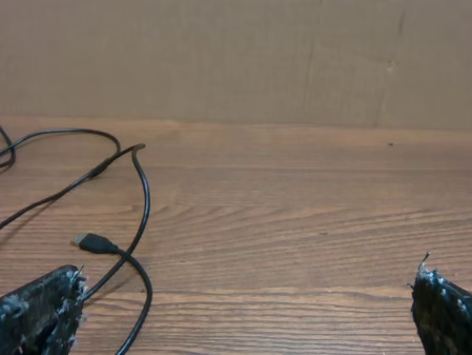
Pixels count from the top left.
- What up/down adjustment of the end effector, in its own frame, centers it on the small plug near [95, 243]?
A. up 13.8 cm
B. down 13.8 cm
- B
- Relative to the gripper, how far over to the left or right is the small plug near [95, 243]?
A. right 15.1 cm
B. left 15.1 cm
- B
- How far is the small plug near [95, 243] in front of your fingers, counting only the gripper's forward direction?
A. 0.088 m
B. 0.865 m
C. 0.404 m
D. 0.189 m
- D
